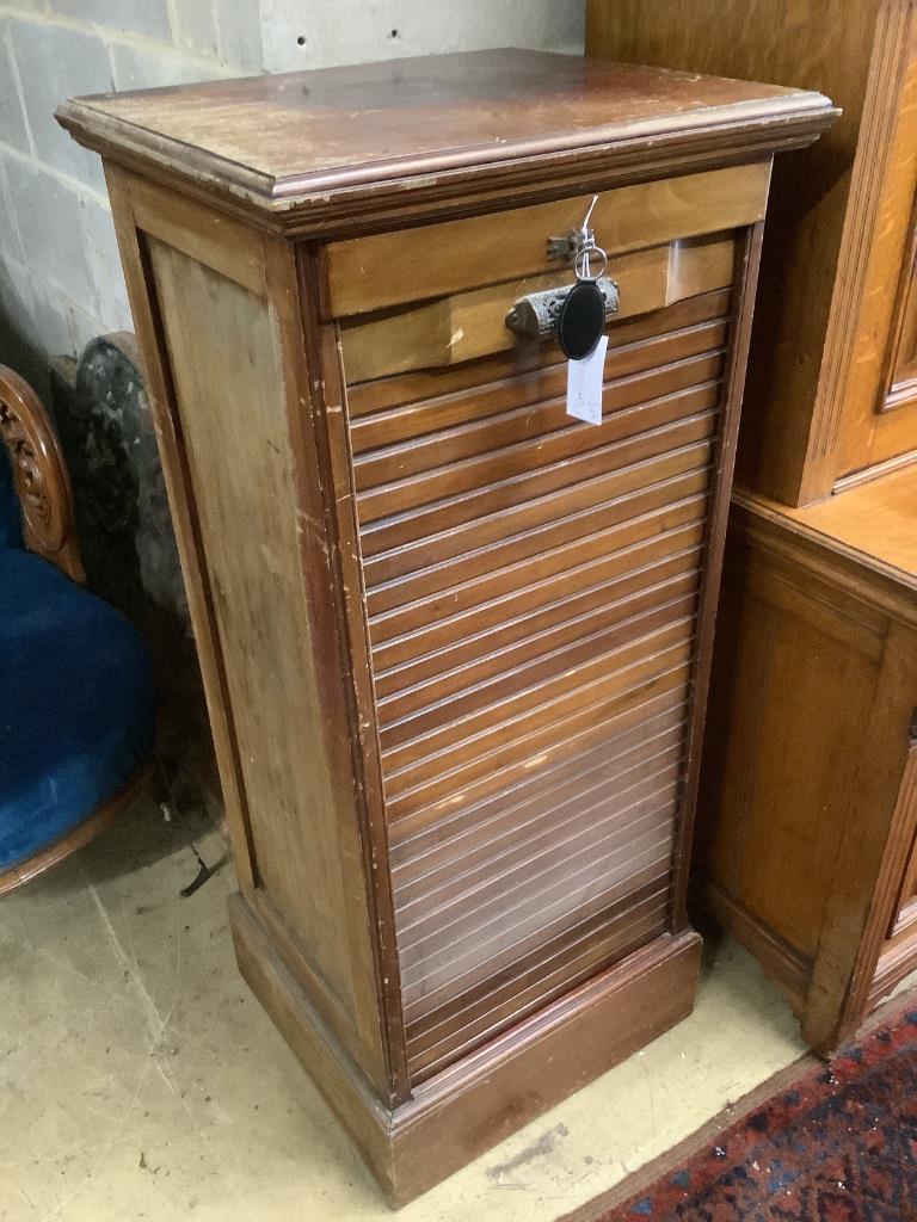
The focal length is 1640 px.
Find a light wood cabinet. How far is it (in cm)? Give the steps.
Pixel: (445, 549)
Edges: (428, 61), (471, 1156)
Size in the image = √((471 - 428)² + (1156 - 61)²) = 1096 px
Real size ≈ 111.9 cm
Depth = focal length × real size / size in the image = 1640 × 111.9 / 1096 = 167.4 cm
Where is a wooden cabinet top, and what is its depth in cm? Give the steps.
Pixel: (437, 130)
Edges: (82, 142), (834, 111)
Size in the image = √((834 - 82)² + (142 - 111)²) = 753 px
Real size ≈ 69.0 cm
Depth = focal length × real size / size in the image = 1640 × 69.0 / 753 = 150.3 cm
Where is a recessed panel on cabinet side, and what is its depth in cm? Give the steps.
Pixel: (266, 622)
Edges: (199, 261), (358, 1056)
Size in the image = √((358 - 199)² + (1056 - 261)²) = 811 px
Real size ≈ 85.7 cm
Depth = focal length × real size / size in the image = 1640 × 85.7 / 811 = 173.3 cm
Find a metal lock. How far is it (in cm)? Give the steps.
Pixel: (551, 308)
Edges: (506, 322), (616, 290)
Size in the image = √((616 - 506)² + (322 - 290)²) = 115 px
Real size ≈ 10.5 cm
Depth = focal length × real size / size in the image = 1640 × 10.5 / 115 = 149.7 cm
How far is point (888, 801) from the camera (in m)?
1.913
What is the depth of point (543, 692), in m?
1.771
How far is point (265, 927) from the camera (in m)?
2.157
